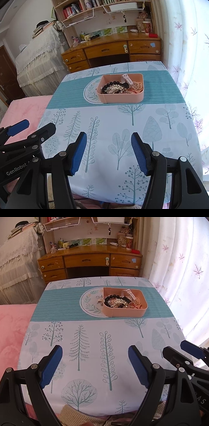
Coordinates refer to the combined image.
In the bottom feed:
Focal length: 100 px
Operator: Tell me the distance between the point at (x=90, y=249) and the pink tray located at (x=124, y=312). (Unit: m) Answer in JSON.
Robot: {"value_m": 0.945}
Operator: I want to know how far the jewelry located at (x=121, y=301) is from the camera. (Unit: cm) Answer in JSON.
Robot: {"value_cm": 39.8}
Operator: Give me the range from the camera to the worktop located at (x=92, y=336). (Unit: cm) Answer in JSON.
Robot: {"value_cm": 32.4}
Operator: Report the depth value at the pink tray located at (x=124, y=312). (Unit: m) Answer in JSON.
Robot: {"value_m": 0.358}
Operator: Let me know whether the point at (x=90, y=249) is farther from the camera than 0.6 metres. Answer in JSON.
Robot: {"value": true}
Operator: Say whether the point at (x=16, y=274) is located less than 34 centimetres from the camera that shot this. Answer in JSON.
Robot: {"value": false}
